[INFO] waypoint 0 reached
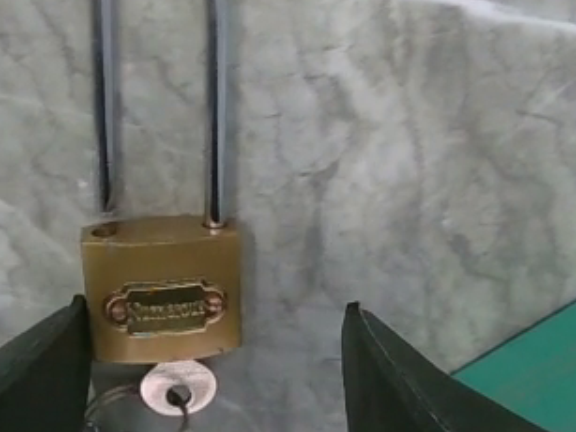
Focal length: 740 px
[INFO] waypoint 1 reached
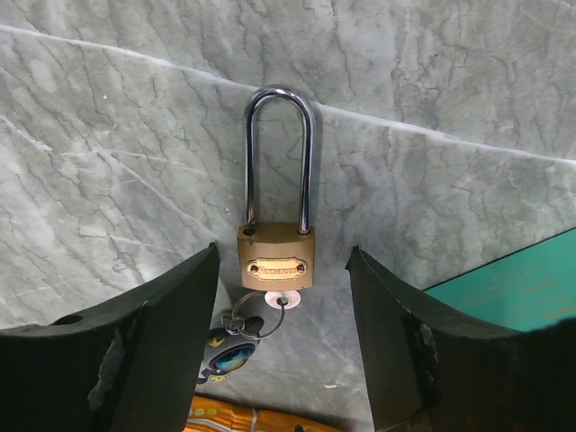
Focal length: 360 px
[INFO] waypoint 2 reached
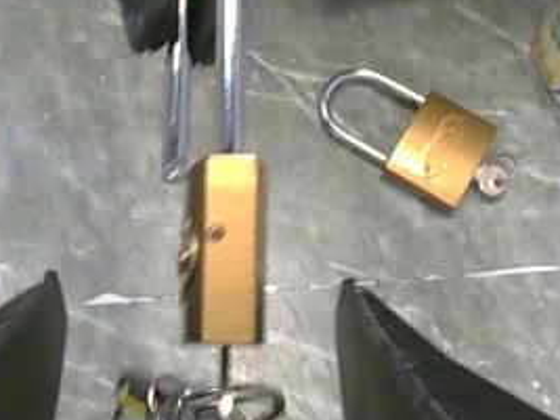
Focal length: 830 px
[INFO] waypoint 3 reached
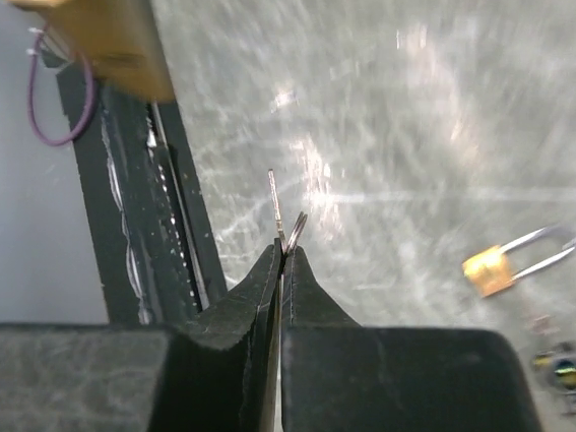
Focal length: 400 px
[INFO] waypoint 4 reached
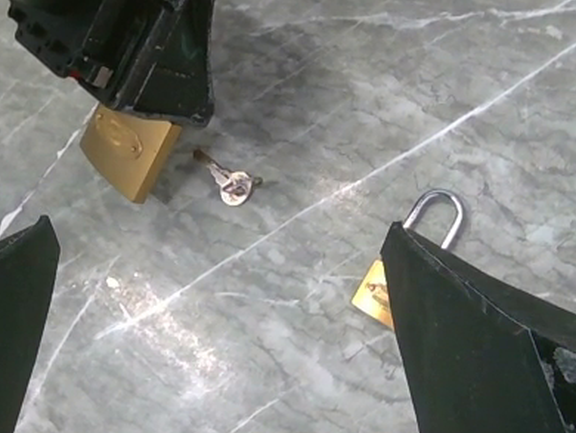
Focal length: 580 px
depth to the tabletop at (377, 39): 0.326 m
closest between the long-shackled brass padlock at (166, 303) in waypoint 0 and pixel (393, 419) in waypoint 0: pixel (393, 419) in waypoint 0
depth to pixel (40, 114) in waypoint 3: 0.538 m
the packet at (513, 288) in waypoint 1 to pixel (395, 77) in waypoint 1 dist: 0.094 m
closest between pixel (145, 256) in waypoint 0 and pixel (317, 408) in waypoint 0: pixel (145, 256) in waypoint 0
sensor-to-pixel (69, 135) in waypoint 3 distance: 0.503 m
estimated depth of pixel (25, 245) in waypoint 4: 0.127 m
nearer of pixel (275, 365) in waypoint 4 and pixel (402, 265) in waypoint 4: pixel (402, 265) in waypoint 4
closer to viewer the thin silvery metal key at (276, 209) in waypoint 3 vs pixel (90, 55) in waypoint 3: pixel (90, 55) in waypoint 3
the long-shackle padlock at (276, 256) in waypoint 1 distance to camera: 0.135 m
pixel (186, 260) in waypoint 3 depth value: 0.419 m
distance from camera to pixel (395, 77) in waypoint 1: 0.111 m
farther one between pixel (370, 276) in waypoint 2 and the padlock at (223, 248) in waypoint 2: pixel (370, 276) in waypoint 2
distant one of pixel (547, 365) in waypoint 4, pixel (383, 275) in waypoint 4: pixel (383, 275) in waypoint 4
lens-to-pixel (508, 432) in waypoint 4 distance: 0.084 m
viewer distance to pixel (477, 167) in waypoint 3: 0.312 m
